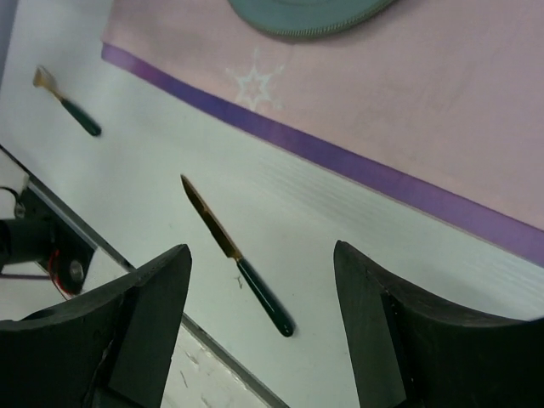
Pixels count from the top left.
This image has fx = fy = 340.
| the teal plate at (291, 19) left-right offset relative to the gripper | Right 0.9 inches. |
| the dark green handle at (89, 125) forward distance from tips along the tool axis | 11.0 inches. |
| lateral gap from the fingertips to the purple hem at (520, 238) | Right 6.5 inches. |
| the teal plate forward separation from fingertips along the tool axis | 8.5 inches. |
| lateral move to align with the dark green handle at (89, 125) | Left 9.1 inches. |
